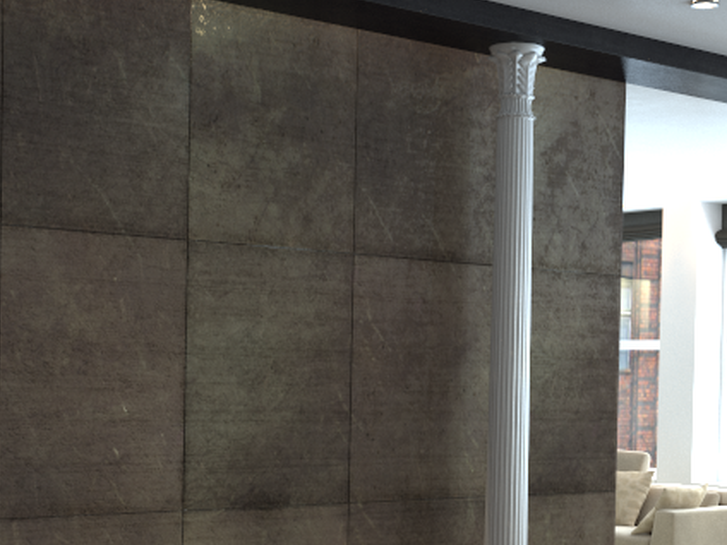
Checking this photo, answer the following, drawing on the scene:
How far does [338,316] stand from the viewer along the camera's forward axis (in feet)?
20.0

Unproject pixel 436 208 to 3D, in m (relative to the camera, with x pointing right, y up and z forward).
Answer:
(0.31, 0.27, 6.42)

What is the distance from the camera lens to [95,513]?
5444 millimetres

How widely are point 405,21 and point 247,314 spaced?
1.29m

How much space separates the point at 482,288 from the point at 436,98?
32.5 inches

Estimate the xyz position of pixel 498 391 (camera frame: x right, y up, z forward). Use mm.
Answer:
(557, -493, 6261)

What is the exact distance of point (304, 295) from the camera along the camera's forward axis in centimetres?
601

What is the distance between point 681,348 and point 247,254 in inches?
289

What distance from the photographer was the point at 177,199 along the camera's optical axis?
18.7 feet

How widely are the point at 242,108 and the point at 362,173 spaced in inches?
23.5

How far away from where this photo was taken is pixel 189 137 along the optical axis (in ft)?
18.8

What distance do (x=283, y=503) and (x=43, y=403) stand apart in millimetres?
1068

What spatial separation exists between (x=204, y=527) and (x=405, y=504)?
0.95 m

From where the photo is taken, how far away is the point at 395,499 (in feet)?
20.5

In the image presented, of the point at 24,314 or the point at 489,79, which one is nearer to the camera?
the point at 24,314

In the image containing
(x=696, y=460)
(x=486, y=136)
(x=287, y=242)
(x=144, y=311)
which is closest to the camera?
(x=144, y=311)

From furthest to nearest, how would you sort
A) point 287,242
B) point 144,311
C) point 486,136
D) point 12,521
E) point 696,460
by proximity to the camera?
point 696,460 → point 486,136 → point 287,242 → point 144,311 → point 12,521

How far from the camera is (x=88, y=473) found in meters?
5.44

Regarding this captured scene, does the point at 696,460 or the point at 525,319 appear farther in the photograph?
the point at 696,460

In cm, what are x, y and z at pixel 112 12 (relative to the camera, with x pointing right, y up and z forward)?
(-88, 91, 558)

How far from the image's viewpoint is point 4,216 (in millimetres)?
5305

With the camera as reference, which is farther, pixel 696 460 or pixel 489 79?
pixel 696 460

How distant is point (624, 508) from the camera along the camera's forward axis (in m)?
11.4
